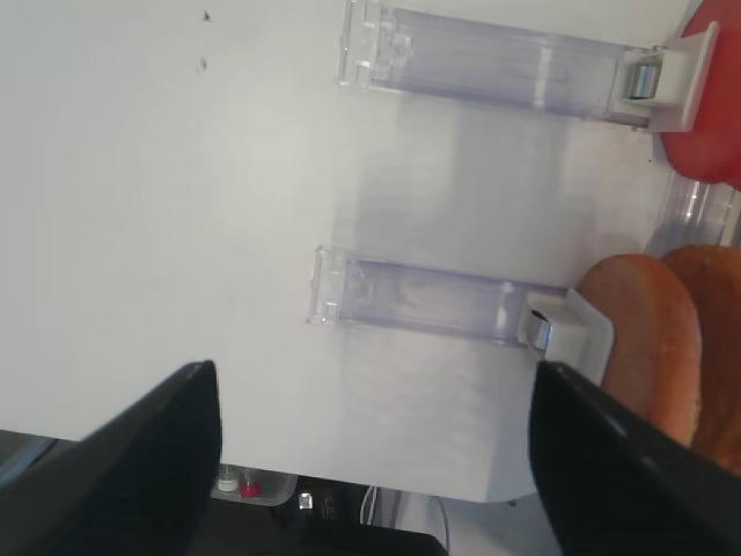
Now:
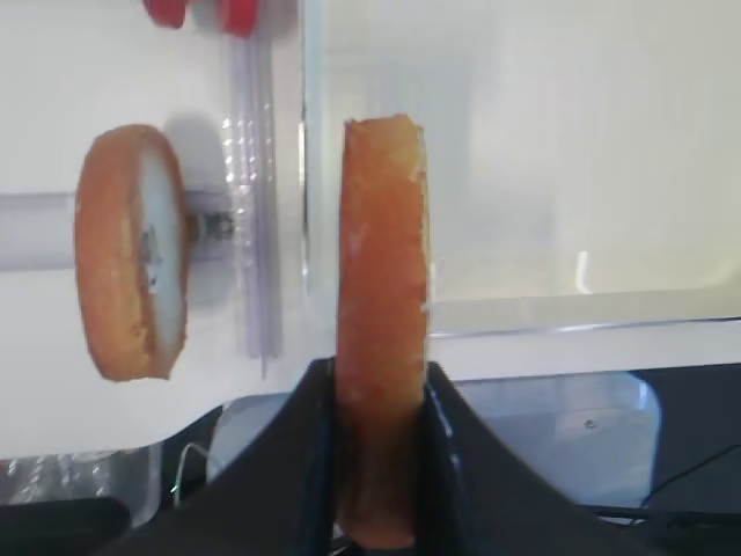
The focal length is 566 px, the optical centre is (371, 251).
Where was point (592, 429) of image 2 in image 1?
out of view
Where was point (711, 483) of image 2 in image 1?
out of view
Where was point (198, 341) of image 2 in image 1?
hidden
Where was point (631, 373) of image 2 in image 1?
out of view
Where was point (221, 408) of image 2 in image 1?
hidden
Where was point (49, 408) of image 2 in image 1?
[420, 453]
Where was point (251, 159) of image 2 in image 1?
hidden
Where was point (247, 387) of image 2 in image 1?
hidden
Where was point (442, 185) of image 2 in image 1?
out of view
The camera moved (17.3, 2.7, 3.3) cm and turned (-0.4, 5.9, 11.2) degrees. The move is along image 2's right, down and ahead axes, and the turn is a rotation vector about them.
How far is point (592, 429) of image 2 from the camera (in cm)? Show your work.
In image 1: out of view, so can't triangulate
Estimated depth ~ 33.4 cm
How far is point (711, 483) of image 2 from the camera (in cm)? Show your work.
In image 1: out of view, so can't triangulate
Estimated depth ~ 35.4 cm
